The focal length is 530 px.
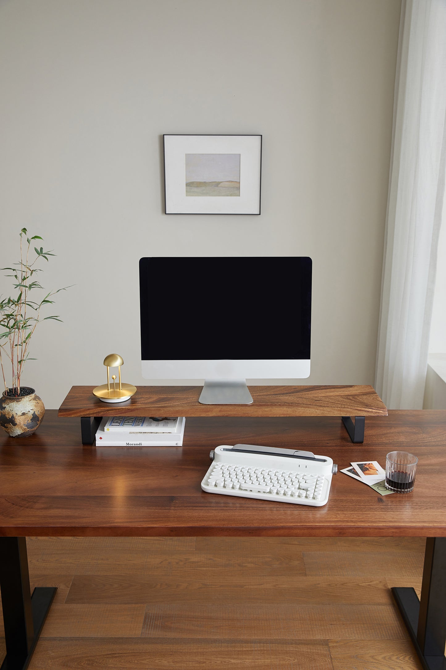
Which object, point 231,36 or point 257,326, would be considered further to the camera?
point 231,36

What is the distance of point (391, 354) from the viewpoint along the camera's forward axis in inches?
110

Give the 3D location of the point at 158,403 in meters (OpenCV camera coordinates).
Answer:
(-0.20, 0.22, 1.69)

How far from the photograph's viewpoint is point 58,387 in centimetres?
334

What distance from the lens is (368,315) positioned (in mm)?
3178

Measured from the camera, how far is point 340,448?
166 centimetres

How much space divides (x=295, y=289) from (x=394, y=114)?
1.71m

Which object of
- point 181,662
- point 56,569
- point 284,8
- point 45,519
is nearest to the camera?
point 45,519

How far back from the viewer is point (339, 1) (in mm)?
2830

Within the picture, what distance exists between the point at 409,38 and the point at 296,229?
3.53 ft

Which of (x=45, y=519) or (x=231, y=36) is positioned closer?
(x=45, y=519)

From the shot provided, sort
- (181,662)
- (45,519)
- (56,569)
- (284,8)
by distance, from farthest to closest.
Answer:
(284,8)
(56,569)
(181,662)
(45,519)

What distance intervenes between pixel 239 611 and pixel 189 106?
2.48 meters

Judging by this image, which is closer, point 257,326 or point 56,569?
point 257,326

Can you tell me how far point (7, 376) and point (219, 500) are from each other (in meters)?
2.33

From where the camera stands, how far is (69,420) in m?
1.88

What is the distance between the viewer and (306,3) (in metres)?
2.83

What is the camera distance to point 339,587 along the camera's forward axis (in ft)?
6.45

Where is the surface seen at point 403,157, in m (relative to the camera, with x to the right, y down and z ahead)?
(0.90, -0.88, 2.67)

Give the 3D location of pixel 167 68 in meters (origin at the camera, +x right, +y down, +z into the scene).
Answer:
(-0.30, -1.45, 2.91)

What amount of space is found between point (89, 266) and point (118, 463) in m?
1.81

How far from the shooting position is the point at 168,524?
50.3 inches

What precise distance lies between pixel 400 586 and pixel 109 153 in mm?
2561
